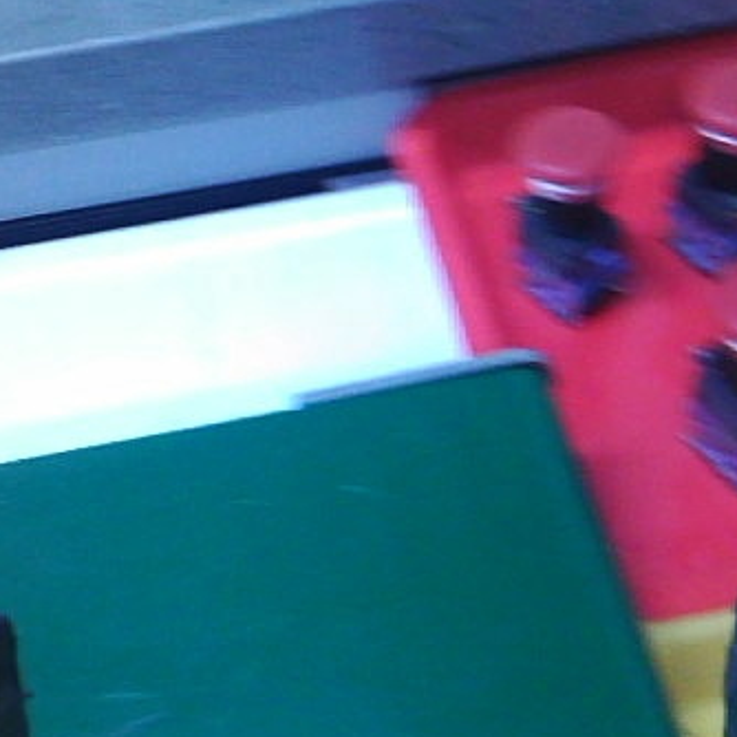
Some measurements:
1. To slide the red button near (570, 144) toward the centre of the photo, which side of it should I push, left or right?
Right
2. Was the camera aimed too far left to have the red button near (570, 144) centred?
Yes
